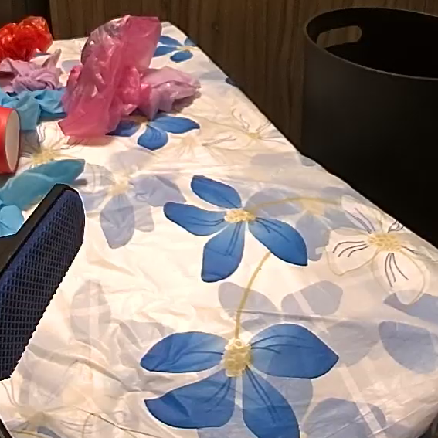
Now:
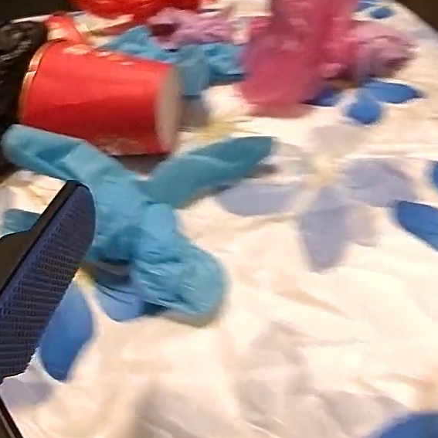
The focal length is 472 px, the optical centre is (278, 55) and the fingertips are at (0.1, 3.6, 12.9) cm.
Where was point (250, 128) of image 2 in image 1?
[69, 153]
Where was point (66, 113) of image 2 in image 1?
out of view
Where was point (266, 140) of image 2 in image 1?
[80, 162]
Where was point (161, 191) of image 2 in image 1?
[10, 198]
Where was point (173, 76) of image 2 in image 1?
[15, 117]
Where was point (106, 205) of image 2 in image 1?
out of view
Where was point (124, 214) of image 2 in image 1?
out of view
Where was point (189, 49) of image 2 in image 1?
[24, 94]
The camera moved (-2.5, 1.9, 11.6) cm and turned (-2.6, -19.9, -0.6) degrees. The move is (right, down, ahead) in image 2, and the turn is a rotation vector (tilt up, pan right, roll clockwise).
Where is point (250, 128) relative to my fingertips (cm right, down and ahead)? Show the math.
In image 1: (69, 153)
Lens distortion: too large to triangulate
Depth ≈ 28.9 cm
Right of the camera = (x - centre x) · depth / focal length = (250 - 278) · 28.9 / 472 = -1.7 cm
Down from the camera = (y - centre y) · depth / focal length = (128 - 55) · 28.9 / 472 = 4.5 cm
Offset = (right, down, depth) - fingertips = (-1.7, 4.5, 28.9) - (0.1, 3.6, 12.9) = (-1.8, 0.9, 16.0) cm
Between the fingers? no
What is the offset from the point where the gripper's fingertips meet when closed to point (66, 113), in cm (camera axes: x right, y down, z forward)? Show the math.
In image 1: out of view, so can't triangulate
Depth ≈ 24.4 cm
Right of the camera ≈ -11.9 cm
Down from the camera ≈ 3.3 cm
Offset = (right, down, depth) - fingertips = (-11.9, 3.3, 24.4) - (0.1, 3.6, 12.9) = (-12.0, -0.3, 11.5) cm
Between the fingers? no
